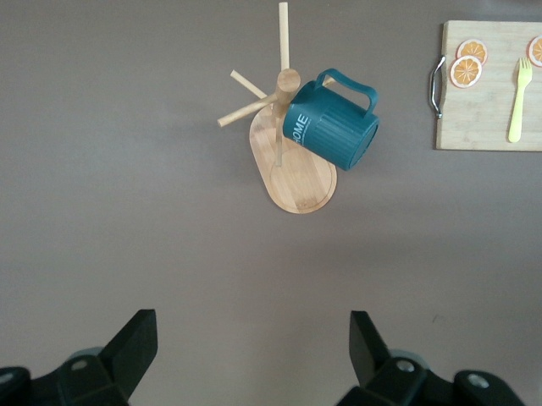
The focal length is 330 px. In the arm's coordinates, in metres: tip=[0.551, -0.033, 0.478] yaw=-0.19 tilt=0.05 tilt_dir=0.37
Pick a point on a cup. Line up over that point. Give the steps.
Cup: pixel (334, 127)
Spot straight below the gripper: (259, 222)
Error right in the image: about 0.092 m
Error up in the image: about 0.139 m
Image right, in the arm's axes = (cos(yaw), sin(yaw)) = (cos(-0.19), sin(-0.19)) = (0.982, -0.189)
Image up, in the arm's axes = (-sin(yaw), cos(yaw)) = (0.189, 0.982)
Move = error right * image right + error up * image up = 0.092 * (0.982, -0.189) + 0.139 * (0.189, 0.982) = (0.117, 0.119) m
Goal = tip + move = (0.551, -0.033) + (0.117, 0.119) = (0.668, 0.086) m
Length of the move = sqrt(0.117^2 + 0.119^2) = 0.167 m
Lined up to begin with (within 0.02 m)? 0.167 >= 0.02, so no
